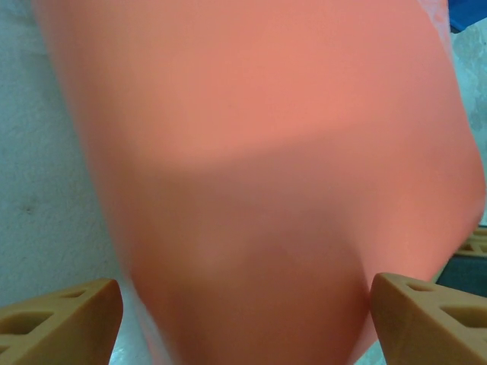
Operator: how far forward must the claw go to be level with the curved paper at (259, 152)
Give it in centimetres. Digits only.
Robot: 1.8
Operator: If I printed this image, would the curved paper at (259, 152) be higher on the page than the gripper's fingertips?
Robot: yes
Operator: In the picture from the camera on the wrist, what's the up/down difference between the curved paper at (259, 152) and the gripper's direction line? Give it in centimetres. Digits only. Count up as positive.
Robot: 3.9
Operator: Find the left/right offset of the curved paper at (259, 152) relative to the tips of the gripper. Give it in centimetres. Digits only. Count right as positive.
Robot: 0.5
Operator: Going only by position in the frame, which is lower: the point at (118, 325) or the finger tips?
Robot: the point at (118, 325)
